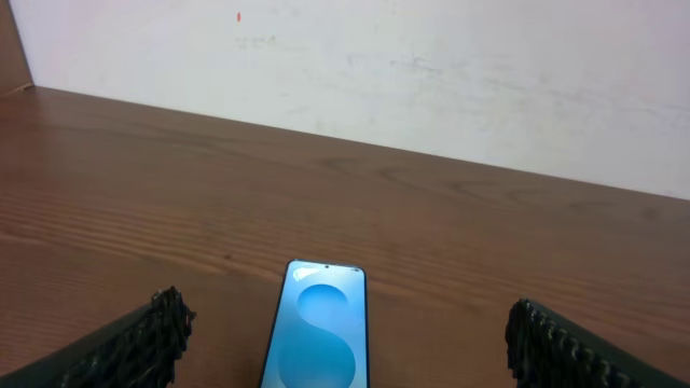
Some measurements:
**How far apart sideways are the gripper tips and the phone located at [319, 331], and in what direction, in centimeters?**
Left 2.1 cm.

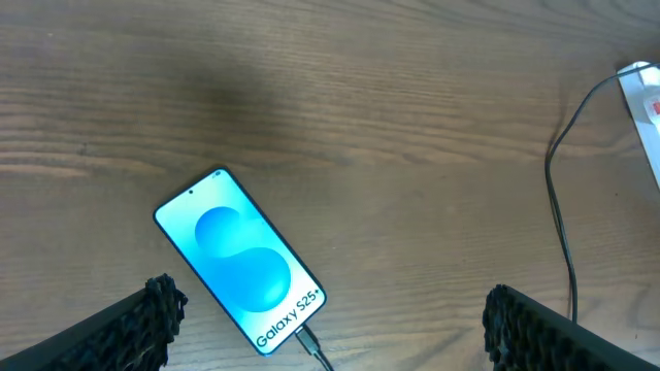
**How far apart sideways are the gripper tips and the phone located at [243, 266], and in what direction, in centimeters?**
Left 7.7 cm.

